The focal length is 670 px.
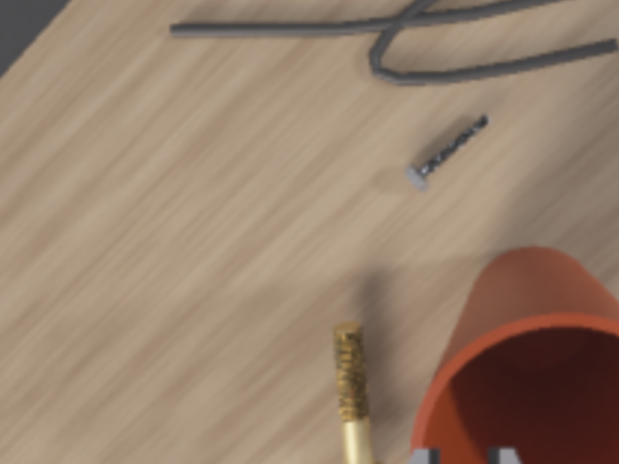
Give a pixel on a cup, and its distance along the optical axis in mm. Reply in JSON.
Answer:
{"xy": [569, 420], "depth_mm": 225}

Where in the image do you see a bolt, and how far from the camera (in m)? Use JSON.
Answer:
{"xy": [441, 156], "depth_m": 0.249}

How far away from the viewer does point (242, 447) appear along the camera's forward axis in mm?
308

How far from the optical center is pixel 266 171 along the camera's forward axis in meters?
0.276

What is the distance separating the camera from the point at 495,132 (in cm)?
24.8

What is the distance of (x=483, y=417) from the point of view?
22.4cm
